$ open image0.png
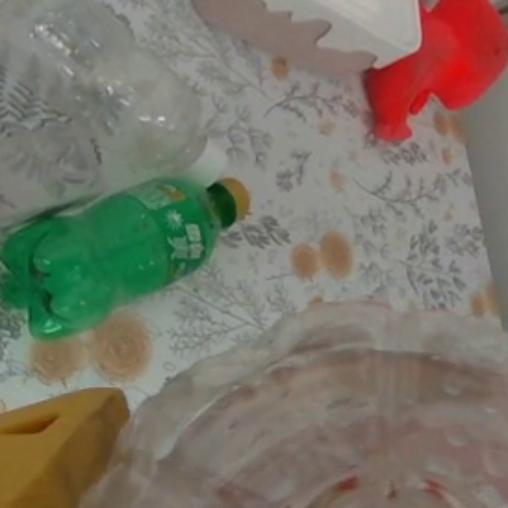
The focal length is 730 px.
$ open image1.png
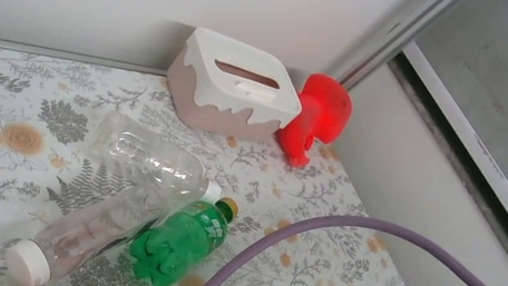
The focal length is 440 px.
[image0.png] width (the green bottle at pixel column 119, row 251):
2.3 inches
